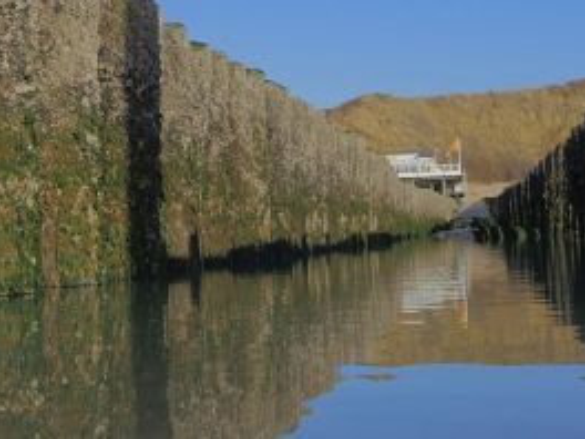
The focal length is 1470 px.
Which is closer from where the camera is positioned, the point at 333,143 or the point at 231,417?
the point at 231,417

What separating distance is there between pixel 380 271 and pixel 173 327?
1102 cm

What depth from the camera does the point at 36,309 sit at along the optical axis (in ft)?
42.5

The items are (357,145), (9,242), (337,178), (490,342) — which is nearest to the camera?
(490,342)

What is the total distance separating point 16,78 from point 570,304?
22.8 feet

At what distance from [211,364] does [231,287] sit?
8561 mm

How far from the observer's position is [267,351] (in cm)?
852

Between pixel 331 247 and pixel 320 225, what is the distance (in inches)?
32.2

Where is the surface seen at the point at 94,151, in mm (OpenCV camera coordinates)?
(-2320, -791, 17205)

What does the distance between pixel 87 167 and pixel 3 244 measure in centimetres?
219

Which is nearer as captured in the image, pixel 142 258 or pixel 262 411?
pixel 262 411

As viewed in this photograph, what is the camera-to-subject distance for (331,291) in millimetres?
15214

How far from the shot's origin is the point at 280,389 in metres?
6.72

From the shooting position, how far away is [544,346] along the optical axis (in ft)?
27.0

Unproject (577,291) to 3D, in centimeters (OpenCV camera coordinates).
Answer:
(264, 67, 1356)

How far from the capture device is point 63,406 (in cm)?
628

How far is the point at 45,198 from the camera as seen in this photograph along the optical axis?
1612 centimetres

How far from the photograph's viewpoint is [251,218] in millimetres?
26332

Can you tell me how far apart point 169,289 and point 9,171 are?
216cm

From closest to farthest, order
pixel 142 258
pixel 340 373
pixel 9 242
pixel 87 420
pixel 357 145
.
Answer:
pixel 87 420
pixel 340 373
pixel 9 242
pixel 142 258
pixel 357 145

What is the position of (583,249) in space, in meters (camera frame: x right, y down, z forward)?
(6.37, 0.65, 31.94)

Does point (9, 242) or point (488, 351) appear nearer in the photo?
point (488, 351)

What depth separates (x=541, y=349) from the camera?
8.11 m
